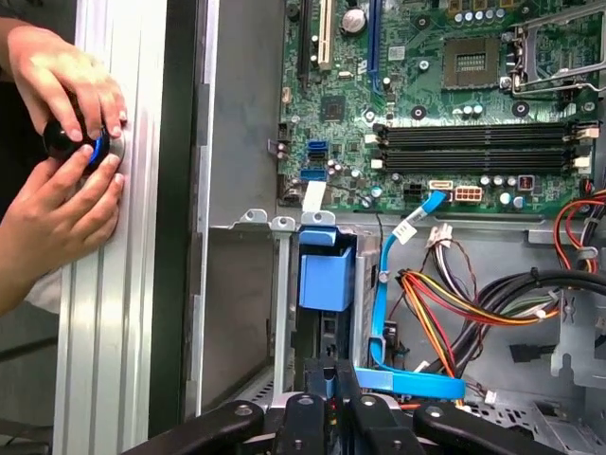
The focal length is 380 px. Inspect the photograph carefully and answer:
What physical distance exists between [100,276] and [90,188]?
10.4 centimetres

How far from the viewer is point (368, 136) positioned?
0.296 meters

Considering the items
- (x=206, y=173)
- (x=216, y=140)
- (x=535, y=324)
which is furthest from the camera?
(x=535, y=324)

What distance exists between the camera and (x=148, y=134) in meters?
0.405

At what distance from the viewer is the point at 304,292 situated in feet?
0.606

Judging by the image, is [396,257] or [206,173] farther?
[396,257]

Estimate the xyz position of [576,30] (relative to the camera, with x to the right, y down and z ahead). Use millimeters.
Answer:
(200, -147, 271)

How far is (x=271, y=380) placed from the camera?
0.915ft

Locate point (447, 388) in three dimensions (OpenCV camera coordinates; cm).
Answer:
(6.2, 6.7, 15.9)

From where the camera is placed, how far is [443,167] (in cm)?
29.4

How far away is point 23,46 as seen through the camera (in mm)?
351

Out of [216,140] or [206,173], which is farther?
[216,140]

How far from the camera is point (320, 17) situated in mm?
317

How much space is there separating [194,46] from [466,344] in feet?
0.793

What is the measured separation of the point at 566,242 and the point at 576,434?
0.133 metres

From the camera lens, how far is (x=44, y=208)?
1.212ft

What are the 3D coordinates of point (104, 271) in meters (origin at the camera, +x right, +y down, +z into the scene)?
(-0.223, 0.044, 0.419)

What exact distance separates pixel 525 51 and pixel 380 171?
0.447ft

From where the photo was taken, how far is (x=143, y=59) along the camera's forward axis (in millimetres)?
407

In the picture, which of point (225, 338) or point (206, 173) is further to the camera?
point (225, 338)

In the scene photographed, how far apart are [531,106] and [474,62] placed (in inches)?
2.18

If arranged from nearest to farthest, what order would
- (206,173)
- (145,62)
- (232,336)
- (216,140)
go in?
(206,173) → (216,140) → (232,336) → (145,62)
